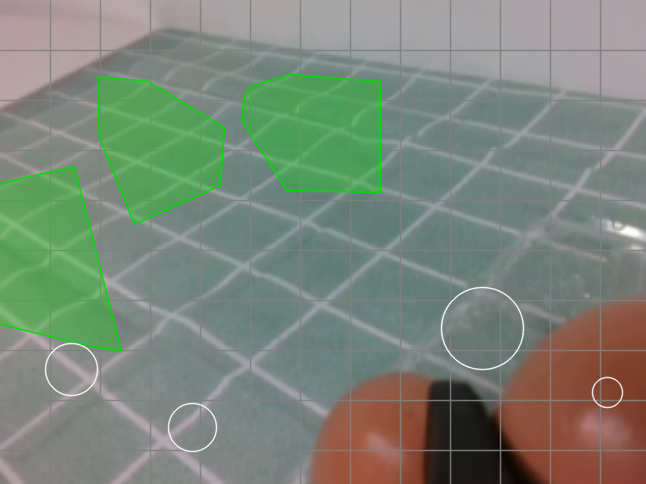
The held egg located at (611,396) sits 95 millimetres from the camera.
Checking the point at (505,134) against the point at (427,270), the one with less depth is the point at (427,270).
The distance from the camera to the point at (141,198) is 344 millimetres.
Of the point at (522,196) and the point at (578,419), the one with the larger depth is the point at (522,196).
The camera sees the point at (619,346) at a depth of 100 millimetres.
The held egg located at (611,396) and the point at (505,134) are 259 millimetres apart.
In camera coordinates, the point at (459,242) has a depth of 276 millimetres.
